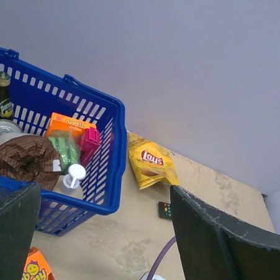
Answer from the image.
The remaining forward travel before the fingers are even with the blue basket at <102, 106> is 36.4 cm.
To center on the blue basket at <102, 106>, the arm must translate left.
